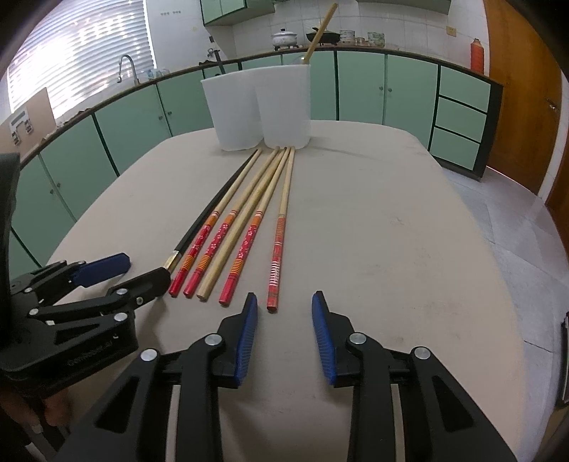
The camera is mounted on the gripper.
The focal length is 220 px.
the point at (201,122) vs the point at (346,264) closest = The point at (346,264)
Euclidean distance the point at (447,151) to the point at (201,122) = 74.9 in
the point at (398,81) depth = 39.7 in
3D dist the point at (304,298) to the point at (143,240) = 6.7 in
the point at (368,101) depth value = 49.1 in
